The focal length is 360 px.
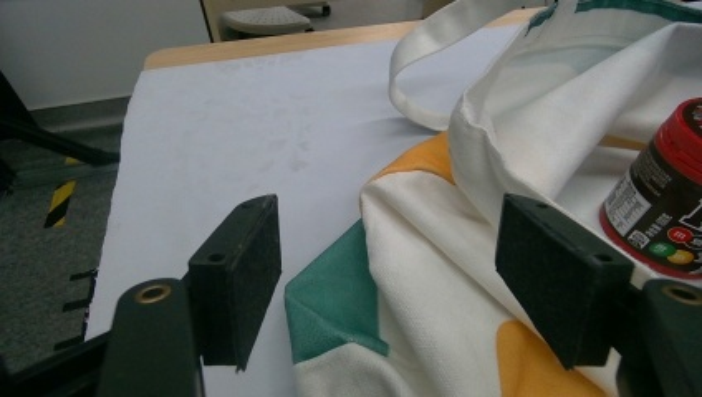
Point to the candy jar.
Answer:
(661, 199)

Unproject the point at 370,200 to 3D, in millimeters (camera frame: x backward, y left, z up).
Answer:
(-182, -9, -1)

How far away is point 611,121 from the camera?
20.6 centimetres

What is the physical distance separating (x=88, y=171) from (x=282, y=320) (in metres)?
1.249

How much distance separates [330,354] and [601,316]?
0.106 metres

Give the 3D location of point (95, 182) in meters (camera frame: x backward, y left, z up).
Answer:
(-1.097, 0.789, 0.048)

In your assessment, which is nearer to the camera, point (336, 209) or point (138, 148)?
point (336, 209)

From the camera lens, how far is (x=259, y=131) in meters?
0.281

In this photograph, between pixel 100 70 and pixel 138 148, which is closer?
pixel 138 148

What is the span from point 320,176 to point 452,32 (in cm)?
13.5

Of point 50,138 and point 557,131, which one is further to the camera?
point 50,138

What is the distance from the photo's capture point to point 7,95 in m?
0.995

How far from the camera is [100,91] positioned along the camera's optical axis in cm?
124.6

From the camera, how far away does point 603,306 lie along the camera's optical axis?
68 millimetres

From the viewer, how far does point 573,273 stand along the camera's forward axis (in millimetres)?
72

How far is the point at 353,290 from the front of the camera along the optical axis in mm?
178

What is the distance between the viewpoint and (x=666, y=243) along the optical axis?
0.598ft

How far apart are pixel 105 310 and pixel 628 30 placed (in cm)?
34.6
